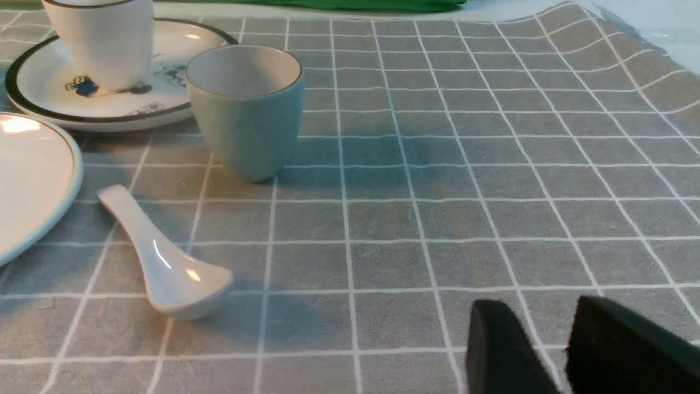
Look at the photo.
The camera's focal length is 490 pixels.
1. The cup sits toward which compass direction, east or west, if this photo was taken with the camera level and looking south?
east
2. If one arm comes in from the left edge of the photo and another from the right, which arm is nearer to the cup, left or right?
left
